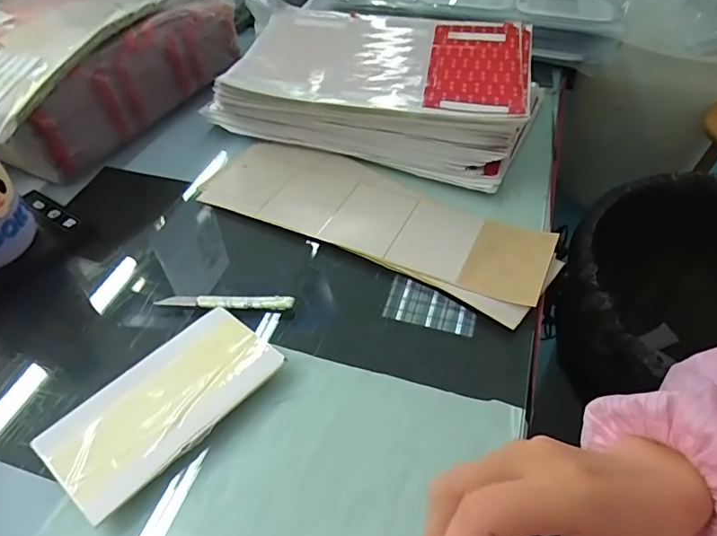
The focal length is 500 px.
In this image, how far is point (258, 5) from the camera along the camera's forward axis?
765 mm

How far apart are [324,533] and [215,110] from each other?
1.504 ft

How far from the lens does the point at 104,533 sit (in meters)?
0.304

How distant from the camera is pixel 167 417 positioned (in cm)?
33.5

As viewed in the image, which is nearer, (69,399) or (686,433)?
(686,433)

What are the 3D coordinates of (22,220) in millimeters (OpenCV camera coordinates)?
(-291, -41, 451)

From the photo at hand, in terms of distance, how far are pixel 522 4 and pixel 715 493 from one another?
2.209 ft

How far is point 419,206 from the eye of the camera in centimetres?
47.6

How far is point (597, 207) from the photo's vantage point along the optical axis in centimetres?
80.3

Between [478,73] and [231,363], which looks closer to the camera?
[231,363]

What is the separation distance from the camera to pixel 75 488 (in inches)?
12.09

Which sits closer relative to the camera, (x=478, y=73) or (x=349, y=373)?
(x=349, y=373)

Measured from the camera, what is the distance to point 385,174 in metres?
0.524

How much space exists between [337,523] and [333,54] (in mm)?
474

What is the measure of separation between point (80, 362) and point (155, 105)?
0.302 metres

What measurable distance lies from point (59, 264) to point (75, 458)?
0.873ft

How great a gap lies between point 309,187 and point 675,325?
2.980 ft

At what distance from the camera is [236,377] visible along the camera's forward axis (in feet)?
1.165

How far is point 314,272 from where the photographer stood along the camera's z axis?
0.438m

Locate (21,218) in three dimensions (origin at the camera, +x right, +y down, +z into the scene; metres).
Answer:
(-0.291, -0.042, 0.449)

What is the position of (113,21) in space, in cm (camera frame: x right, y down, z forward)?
(-25.3, -25.6, 53.9)

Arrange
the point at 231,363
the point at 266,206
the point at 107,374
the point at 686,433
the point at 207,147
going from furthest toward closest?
the point at 207,147 > the point at 107,374 > the point at 266,206 > the point at 231,363 > the point at 686,433

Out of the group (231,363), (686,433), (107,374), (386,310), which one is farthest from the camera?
(107,374)
